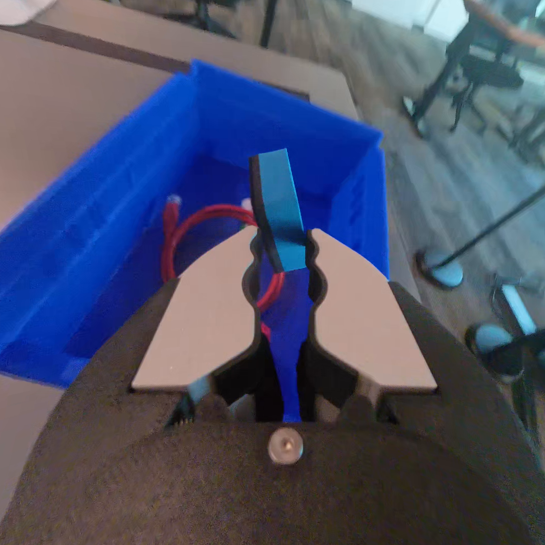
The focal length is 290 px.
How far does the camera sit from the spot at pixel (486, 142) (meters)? Looks like 2.255 meters.
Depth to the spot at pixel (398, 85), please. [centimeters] Depth: 245.1 centimeters.
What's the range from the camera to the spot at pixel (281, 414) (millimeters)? Roughly 222 millimeters.
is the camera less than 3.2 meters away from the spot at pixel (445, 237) yes
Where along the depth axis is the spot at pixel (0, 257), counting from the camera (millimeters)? Somewhere near 147 millimeters.
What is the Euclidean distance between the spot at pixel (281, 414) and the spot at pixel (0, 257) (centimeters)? Close to 19.5 centimeters.
